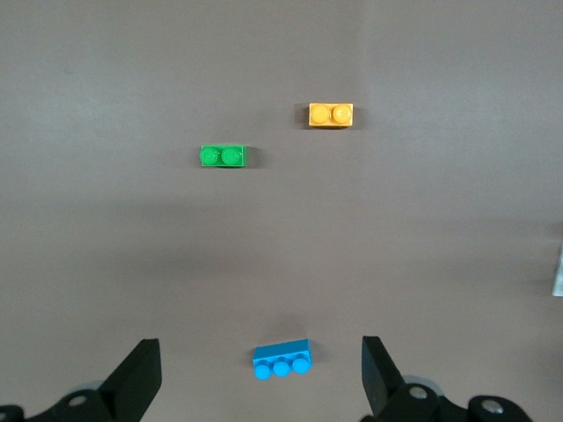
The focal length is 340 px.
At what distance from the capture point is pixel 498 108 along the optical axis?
20.12 inches

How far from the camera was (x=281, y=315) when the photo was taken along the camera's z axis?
584mm

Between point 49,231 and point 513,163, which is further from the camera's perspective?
point 49,231

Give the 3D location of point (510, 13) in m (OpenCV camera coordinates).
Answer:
(0.326, -0.290, 0.488)

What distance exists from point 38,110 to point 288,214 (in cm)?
43.7

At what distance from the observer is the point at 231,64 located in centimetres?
52.0

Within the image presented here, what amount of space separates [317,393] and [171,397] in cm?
26.8

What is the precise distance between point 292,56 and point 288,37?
0.093ft

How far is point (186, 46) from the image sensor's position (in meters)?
0.518

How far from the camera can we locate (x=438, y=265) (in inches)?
21.88

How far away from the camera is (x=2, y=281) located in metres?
0.599

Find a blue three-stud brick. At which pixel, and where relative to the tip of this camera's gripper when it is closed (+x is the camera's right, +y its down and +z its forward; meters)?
[281, 359], offset (0.007, 0.172, 0.388)

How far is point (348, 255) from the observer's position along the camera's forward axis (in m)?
0.560

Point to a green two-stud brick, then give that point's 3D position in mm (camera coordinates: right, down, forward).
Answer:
(222, 157), at (-90, -82, 492)

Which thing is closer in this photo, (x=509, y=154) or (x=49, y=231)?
(x=509, y=154)

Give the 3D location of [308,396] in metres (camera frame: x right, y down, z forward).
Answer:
(0.043, 0.326, 0.609)

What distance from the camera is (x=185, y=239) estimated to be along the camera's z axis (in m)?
0.570

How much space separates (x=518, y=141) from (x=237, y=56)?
45.0 cm
